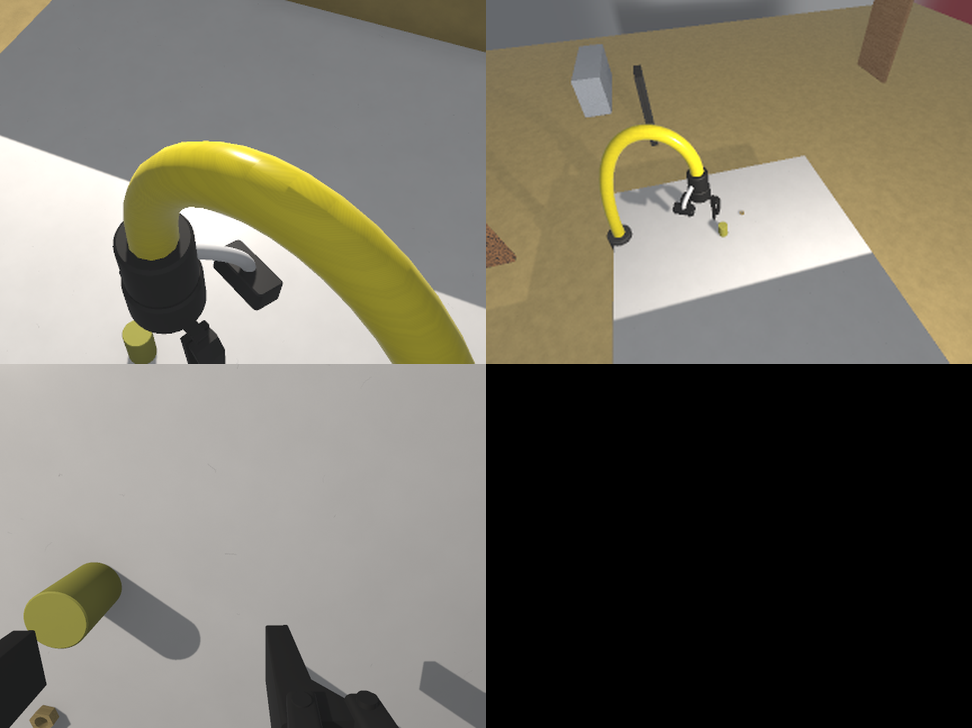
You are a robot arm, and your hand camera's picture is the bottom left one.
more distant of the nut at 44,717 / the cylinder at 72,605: nut
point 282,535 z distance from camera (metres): 0.211
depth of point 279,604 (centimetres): 22.4
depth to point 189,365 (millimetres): 183
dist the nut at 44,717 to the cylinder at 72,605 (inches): 5.4
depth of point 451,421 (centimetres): 19.4
